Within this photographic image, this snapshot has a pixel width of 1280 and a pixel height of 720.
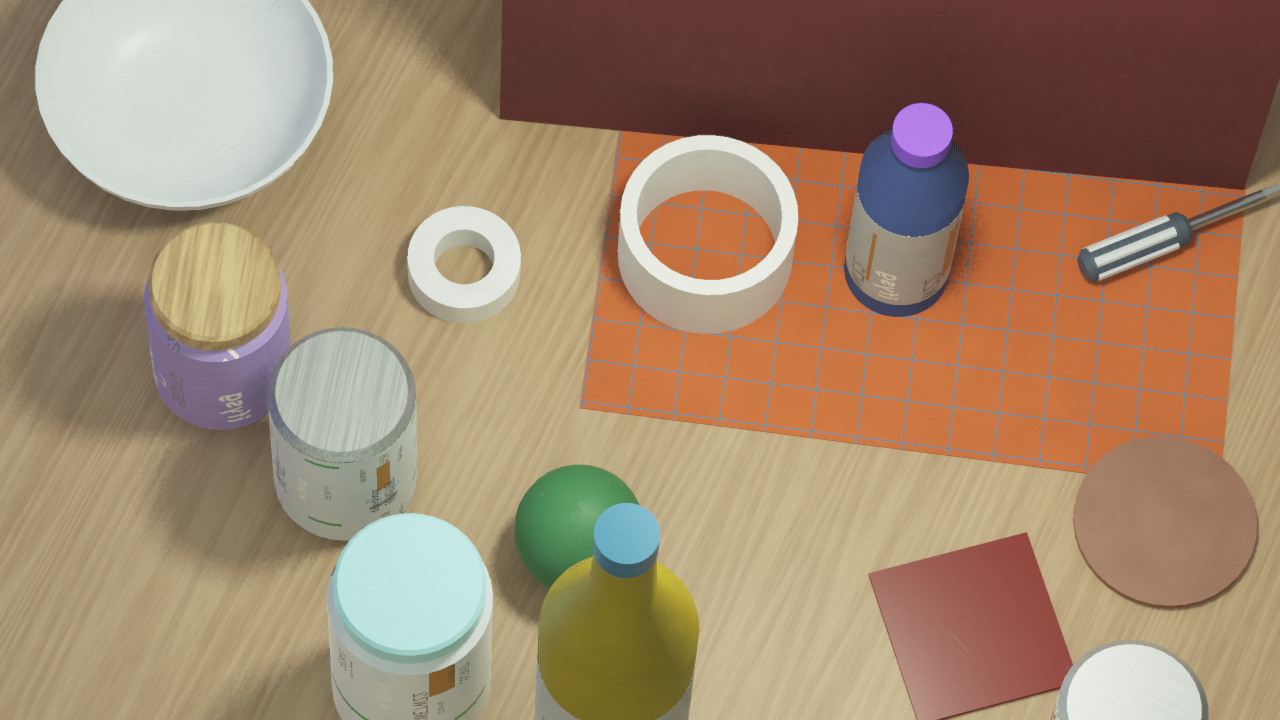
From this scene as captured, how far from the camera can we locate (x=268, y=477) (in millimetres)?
2628

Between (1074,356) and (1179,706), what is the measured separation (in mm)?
263

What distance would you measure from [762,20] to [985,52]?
0.116 m

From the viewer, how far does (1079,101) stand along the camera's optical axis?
264.2 cm

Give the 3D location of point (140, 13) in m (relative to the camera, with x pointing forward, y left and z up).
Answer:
(2.719, 0.268, 0.186)

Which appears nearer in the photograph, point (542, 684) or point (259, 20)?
point (542, 684)

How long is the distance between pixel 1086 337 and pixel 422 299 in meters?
0.350

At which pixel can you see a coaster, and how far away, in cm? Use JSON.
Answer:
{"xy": [1165, 522], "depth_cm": 263.0}

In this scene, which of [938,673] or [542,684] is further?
[938,673]

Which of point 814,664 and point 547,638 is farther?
point 814,664

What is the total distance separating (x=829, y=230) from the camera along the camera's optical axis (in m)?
2.698

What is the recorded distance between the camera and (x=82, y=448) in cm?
263.1

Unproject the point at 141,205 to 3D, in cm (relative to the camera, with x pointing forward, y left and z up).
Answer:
(269.1, 26.4, 8.2)

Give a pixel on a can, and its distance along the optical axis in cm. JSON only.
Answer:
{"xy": [342, 431], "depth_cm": 252.1}

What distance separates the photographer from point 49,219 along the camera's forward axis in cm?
268.5

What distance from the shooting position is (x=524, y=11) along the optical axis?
2607mm

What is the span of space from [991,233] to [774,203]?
12.2 centimetres

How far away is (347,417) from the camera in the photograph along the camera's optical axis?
2.524m

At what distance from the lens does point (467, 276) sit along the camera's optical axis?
268.0 centimetres
